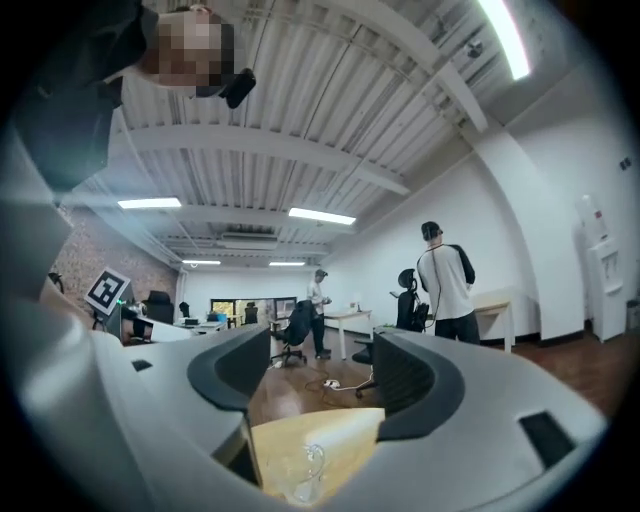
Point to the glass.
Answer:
(308, 470)

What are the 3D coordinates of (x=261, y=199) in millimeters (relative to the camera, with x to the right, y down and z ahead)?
(-1100, -1028, 2684)

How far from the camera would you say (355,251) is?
394.5 centimetres

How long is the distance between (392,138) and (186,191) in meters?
3.41

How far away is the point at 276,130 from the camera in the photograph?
149.6 centimetres

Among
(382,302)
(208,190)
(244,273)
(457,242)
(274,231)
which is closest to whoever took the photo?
(457,242)

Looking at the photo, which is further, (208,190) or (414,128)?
(208,190)

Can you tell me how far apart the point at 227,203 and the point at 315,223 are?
6.258ft

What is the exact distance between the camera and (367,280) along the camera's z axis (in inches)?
136.81

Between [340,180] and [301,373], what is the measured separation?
314.0 cm

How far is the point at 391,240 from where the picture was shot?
112.07 inches

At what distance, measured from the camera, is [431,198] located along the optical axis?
6.641ft

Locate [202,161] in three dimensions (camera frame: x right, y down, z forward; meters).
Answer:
(-1.658, -1.308, 1.632)

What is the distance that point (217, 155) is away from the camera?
63.85 inches

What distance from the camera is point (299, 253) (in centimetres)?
504.4

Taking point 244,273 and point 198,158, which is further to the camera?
point 244,273

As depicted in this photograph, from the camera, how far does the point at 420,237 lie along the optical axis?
2.26 meters

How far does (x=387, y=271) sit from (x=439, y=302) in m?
2.02
